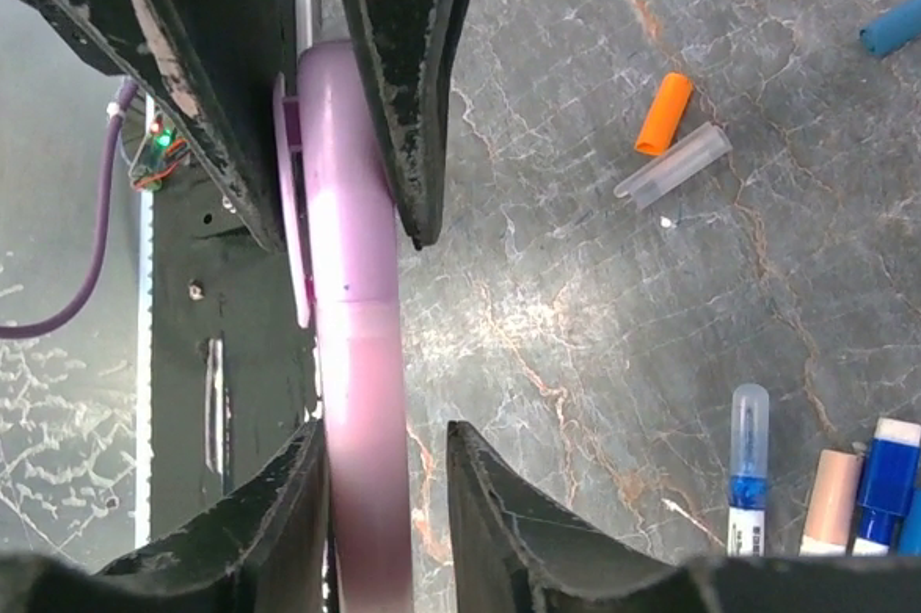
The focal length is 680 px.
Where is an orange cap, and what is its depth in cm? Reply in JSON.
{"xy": [673, 93], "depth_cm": 26.7}
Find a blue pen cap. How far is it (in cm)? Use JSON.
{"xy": [895, 449], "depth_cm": 21.5}
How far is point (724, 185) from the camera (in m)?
0.261
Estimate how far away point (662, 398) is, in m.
0.261
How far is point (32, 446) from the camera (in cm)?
43.1
